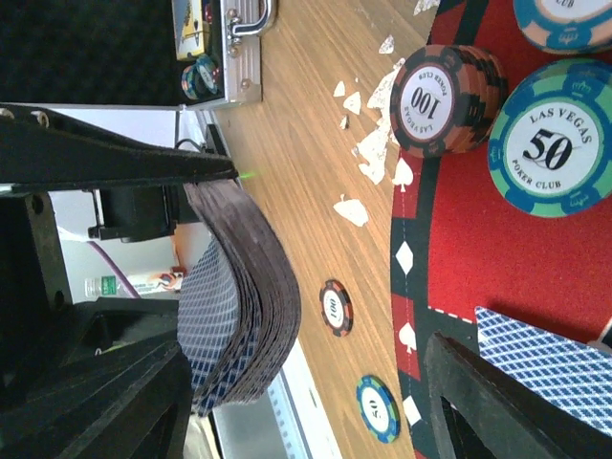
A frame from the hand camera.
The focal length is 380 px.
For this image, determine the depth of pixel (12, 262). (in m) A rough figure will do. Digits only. 0.13
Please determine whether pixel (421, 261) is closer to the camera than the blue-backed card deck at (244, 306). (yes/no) no
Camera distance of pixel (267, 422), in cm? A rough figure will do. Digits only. 44
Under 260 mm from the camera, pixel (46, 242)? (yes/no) yes
